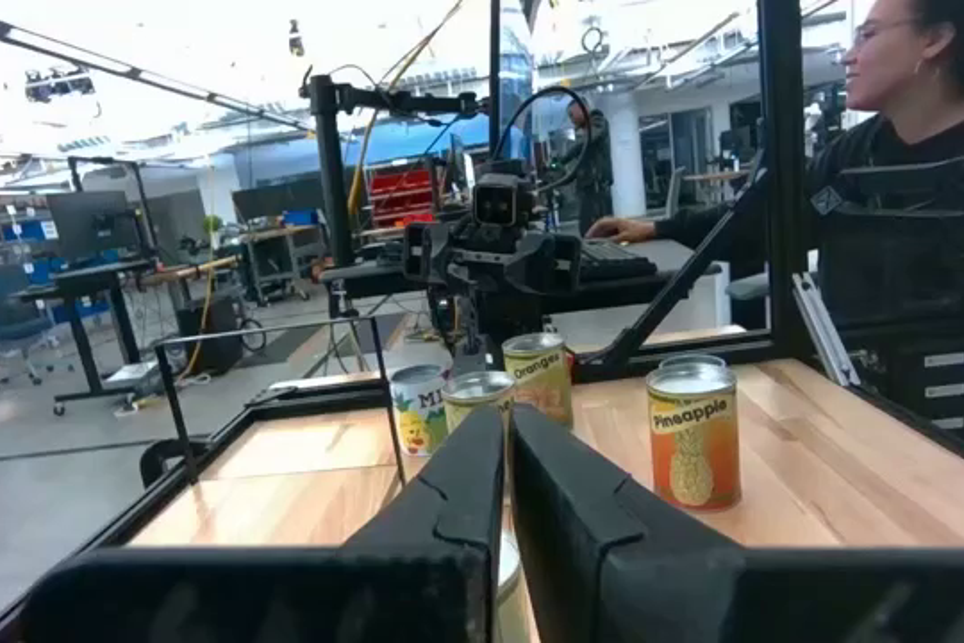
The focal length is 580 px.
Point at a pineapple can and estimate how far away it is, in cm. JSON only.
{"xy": [695, 429], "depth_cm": 43.1}
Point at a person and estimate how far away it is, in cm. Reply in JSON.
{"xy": [920, 170], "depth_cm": 71.2}
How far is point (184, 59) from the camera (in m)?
4.436
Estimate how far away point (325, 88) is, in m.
1.173
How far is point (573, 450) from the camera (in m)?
0.083
